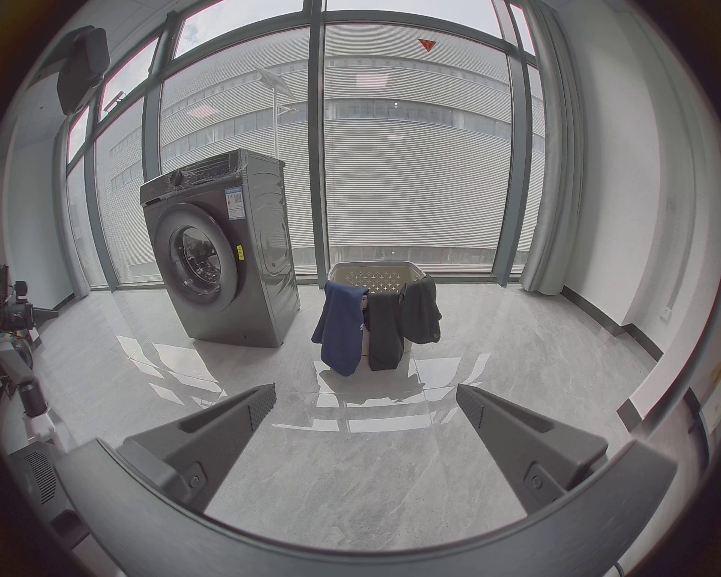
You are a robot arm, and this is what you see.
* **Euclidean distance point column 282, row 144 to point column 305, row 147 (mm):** 167
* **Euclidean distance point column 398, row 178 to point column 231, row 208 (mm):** 1081
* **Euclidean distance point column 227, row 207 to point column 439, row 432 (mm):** 1026
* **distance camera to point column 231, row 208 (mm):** 562
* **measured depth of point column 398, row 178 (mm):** 1228
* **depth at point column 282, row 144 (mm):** 1065
